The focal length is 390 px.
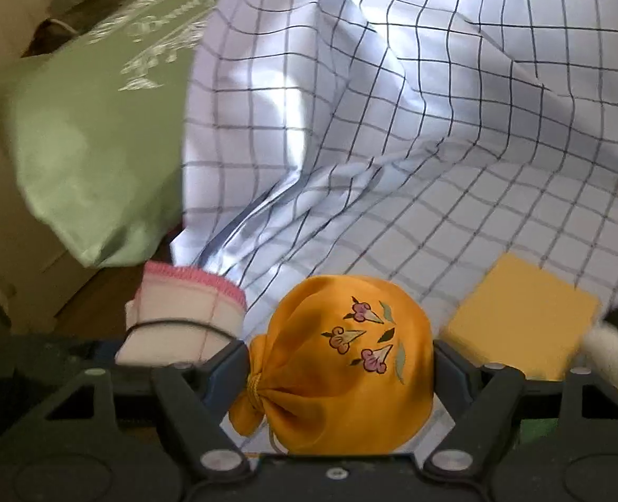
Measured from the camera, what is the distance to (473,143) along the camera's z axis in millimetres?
400

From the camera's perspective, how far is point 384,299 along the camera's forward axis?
0.13 metres

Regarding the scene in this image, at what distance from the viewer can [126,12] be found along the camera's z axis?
1.204 feet

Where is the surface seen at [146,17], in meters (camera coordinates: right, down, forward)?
(-0.188, -0.262, 0.364)

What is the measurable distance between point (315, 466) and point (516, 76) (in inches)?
15.49

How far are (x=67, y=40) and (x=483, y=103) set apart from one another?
0.68m

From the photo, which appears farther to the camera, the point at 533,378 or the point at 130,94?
the point at 130,94

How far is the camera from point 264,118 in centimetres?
36.9

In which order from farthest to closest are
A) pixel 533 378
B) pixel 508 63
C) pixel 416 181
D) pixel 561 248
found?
1. pixel 416 181
2. pixel 508 63
3. pixel 561 248
4. pixel 533 378

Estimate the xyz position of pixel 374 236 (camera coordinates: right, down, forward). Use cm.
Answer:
(5.9, -1.3, 35.5)

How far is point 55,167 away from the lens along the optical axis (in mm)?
326

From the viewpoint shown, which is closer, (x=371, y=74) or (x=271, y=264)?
(x=271, y=264)

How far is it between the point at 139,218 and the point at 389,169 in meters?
0.26

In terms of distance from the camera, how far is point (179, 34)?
361 mm

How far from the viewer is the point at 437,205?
0.37 m

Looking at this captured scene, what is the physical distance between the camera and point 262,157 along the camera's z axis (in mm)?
369

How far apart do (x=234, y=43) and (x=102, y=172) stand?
7.35 inches

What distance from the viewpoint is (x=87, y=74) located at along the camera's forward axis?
1.103 ft

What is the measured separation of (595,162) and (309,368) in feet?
1.29

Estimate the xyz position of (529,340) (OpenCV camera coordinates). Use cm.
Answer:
(13.7, 5.7, 21.6)

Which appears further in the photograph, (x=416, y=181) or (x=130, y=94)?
(x=416, y=181)

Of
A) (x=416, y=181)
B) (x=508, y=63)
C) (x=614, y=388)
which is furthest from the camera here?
(x=416, y=181)

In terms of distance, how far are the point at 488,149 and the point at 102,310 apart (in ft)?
5.19
